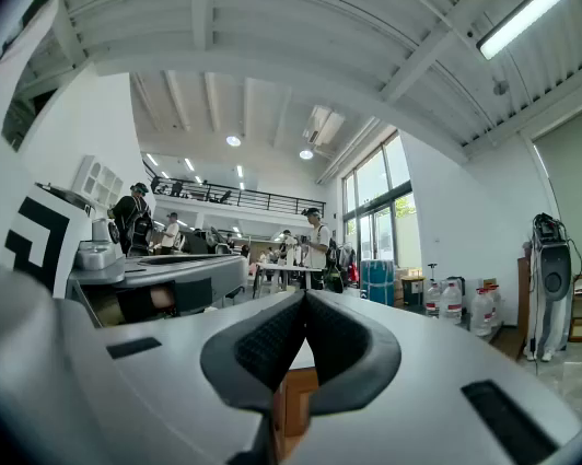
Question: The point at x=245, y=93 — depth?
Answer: 4211 millimeters

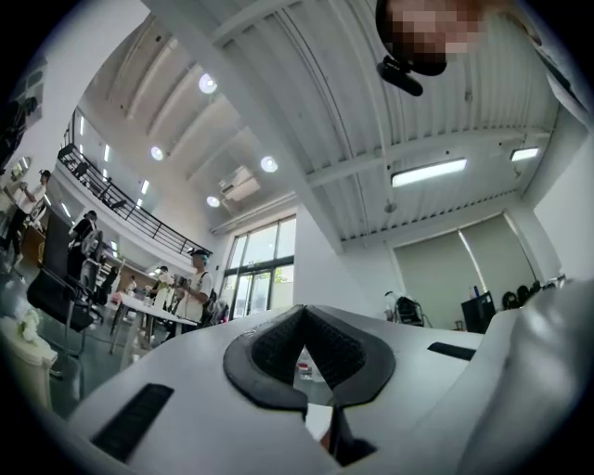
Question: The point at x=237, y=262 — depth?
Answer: 5035 millimeters

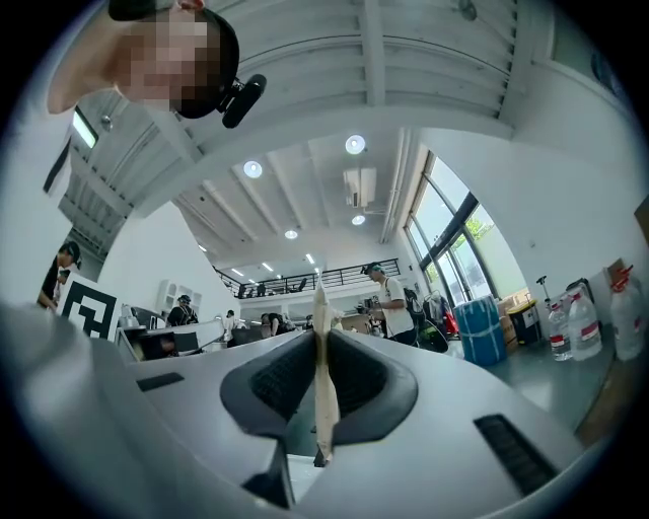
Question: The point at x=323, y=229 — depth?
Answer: 7330 millimeters

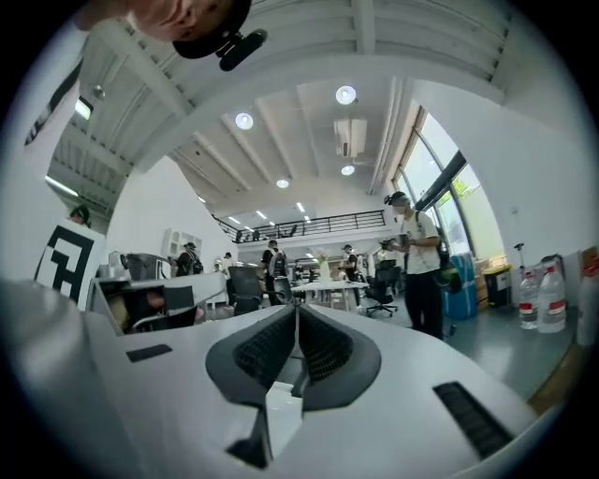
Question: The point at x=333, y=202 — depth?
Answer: 6316 millimeters

